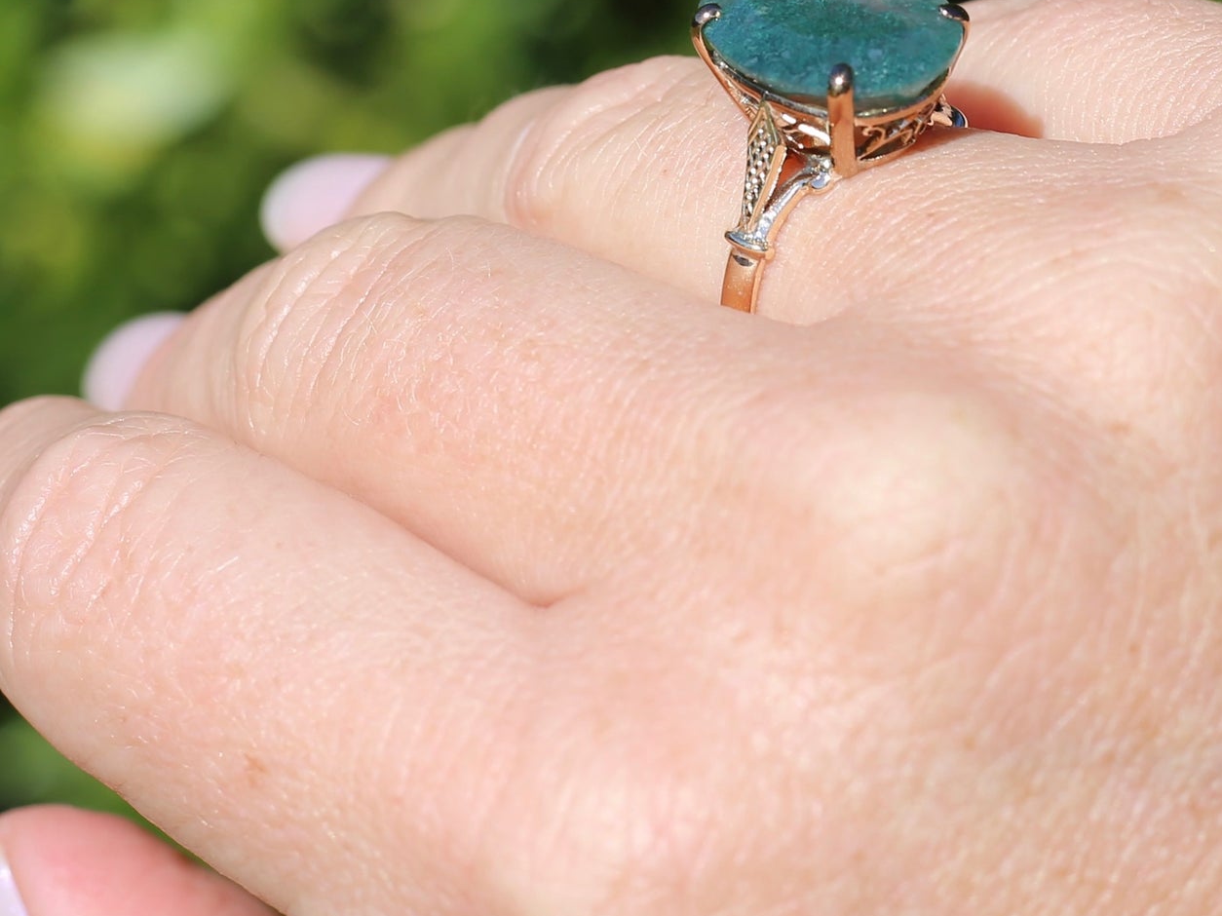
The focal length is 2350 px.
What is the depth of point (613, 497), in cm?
12.4
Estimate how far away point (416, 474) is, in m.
0.132
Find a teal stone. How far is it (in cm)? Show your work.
Location: (832, 30)
Opposite edges: (700, 2), (959, 47)
Apparent span = sqrt((959 - 700)**2 + (47 - 2)**2) = 263 px
Physical span ~ 1.5 cm
Distance = focal length * physical span / apparent span = 2350 * 1.5 / 263 = 13.4 cm
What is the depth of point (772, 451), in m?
0.120
